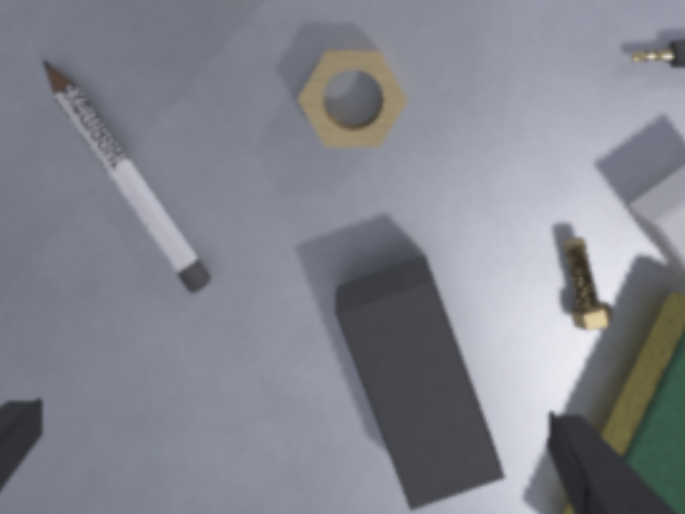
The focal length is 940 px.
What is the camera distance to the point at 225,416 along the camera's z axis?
358mm

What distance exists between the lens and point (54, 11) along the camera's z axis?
1.050 ft

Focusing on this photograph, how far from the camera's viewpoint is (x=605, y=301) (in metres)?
0.345

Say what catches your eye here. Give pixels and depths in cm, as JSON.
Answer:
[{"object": "nut", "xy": [353, 132], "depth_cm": 31.3}, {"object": "bolt", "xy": [585, 288], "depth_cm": 33.4}, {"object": "block", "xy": [416, 384], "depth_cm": 32.1}, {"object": "pencil", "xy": [127, 180], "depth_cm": 32.6}]

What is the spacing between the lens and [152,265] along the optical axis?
344mm

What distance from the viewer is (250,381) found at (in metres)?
0.355

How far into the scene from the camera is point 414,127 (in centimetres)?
32.9

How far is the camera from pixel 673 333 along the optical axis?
1.075 ft
